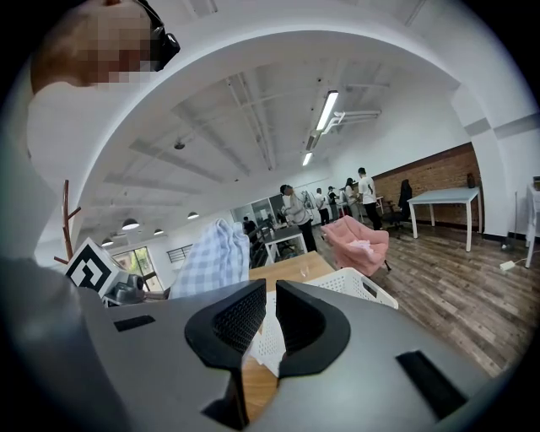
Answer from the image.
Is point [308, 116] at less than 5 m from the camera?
Yes
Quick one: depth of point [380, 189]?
3.04 m
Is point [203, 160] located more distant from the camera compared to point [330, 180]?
No
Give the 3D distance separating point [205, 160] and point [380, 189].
5.52 m
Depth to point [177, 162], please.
3.14 m
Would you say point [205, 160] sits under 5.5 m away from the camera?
Yes
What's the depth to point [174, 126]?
1.90 m
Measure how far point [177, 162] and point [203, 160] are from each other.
0.85 m
